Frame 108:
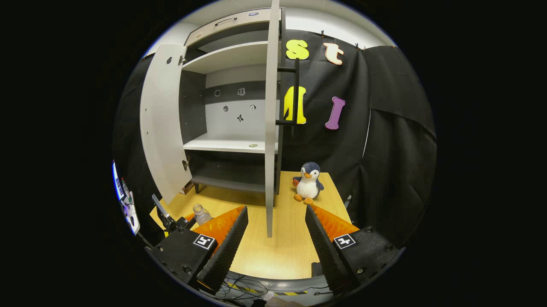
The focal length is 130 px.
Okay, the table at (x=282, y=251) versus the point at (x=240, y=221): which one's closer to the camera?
the point at (x=240, y=221)

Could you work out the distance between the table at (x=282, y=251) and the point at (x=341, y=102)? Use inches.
45.3 in

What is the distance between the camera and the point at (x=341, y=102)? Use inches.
31.8 in

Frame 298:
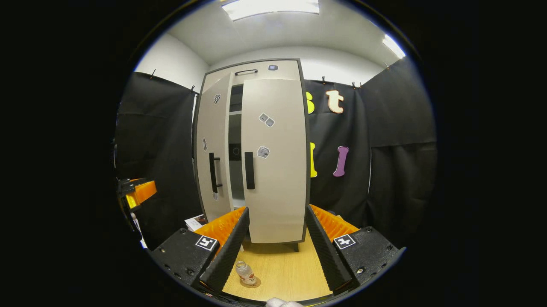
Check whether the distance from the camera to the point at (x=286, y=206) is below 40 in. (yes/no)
yes

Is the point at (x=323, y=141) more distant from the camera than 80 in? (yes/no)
no

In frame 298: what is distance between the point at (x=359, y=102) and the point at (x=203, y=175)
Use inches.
58.8 in

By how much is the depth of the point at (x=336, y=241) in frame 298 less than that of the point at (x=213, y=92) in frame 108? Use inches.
21.7 in

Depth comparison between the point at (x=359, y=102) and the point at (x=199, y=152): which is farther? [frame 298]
the point at (x=359, y=102)

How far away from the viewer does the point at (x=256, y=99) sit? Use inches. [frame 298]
17.3 in

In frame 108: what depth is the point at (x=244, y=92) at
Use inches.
24.2 in

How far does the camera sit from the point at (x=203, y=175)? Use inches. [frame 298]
20.4 in

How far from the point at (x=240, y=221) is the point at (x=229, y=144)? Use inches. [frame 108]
19.8 in

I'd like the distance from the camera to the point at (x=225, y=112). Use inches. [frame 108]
27.0 in

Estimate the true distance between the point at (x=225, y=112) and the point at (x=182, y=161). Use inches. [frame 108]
16.2 in

